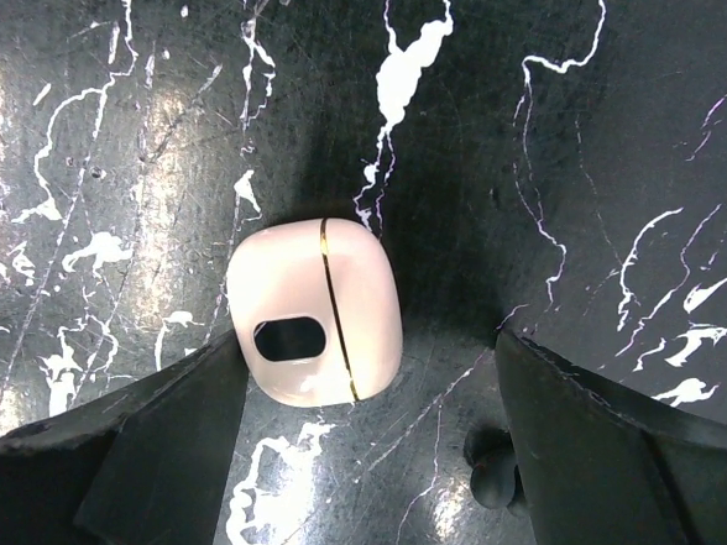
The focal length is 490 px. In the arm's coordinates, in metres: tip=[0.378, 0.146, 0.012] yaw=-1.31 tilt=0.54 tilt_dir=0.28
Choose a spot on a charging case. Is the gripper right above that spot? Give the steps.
Charging case: pixel (314, 313)
Where the gripper would land: (368, 337)
Error right in the image ≈ -0.013 m
Error up in the image ≈ 0.018 m
Image right, in the arm's axes = (cos(yaw), sin(yaw)) = (cos(-1.31), sin(-1.31)) = (0.258, -0.966)
Image up, in the arm's axes = (-sin(yaw), cos(yaw)) = (0.966, 0.258)
Move = error right · image right + error up · image up = -0.013 · (0.258, -0.966) + 0.018 · (0.966, 0.258) = (0.014, 0.017) m
New position = tip + move = (0.378, 0.146) + (0.014, 0.017) = (0.392, 0.163) m
Length of the move = √(0.014² + 0.017²) = 0.022 m
Lined up (within 0.02 m)? 0.022 ≥ 0.02, so no
